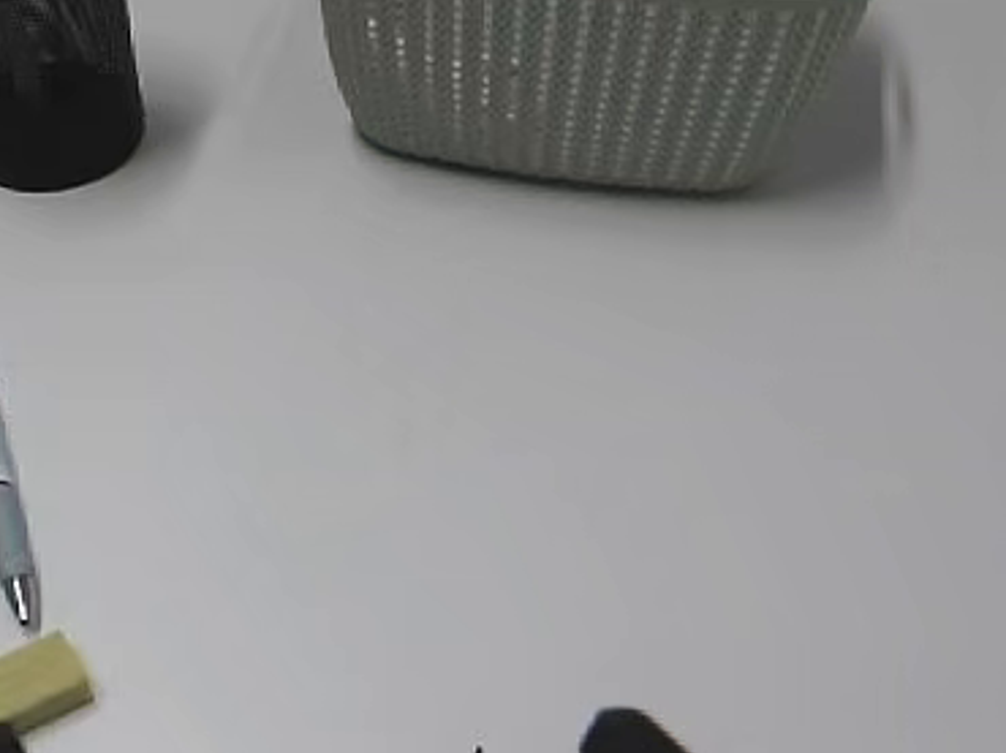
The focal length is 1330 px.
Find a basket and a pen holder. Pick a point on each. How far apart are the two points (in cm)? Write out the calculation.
Basket: at (577, 63), depth ≈ 45.2 cm
Pen holder: at (28, 17), depth ≈ 45.9 cm
Gap in the image plane ≈ 18.7 cm
Depth gap = 45.9 - 45.2 = 0.7 cm
Total distance = √(gap in the image plane² + depth gap²) = √(18.7² + 0.7²) = 18.7 cm
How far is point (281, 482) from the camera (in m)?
0.416
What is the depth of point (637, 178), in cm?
48.9
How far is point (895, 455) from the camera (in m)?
0.413
